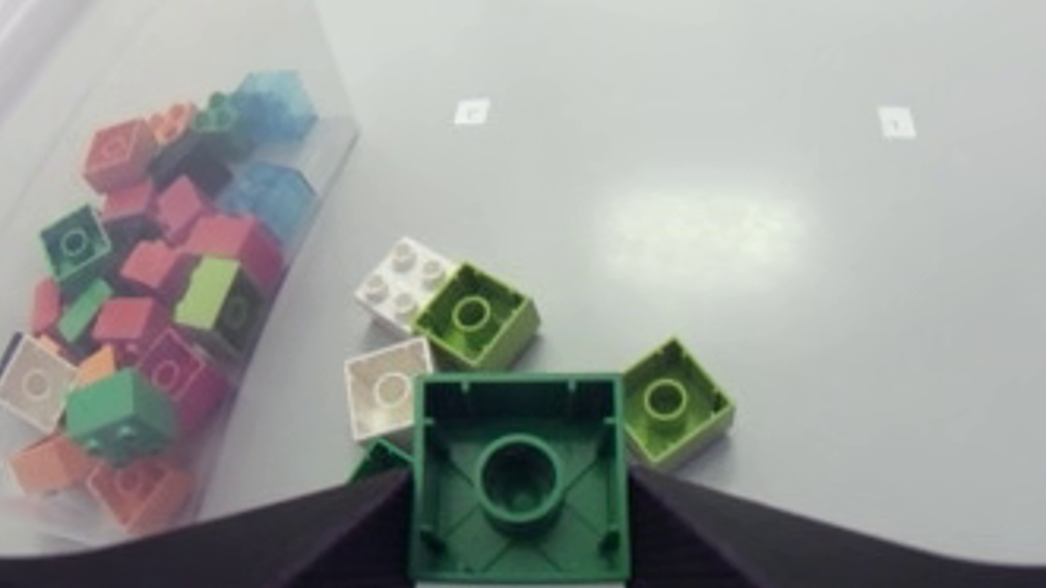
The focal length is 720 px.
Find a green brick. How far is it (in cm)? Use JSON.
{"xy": [523, 516], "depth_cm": 10.0}
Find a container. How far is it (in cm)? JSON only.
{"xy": [115, 11], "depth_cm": 17.5}
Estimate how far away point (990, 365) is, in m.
0.21
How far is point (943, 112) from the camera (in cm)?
27.3
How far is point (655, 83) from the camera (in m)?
0.32
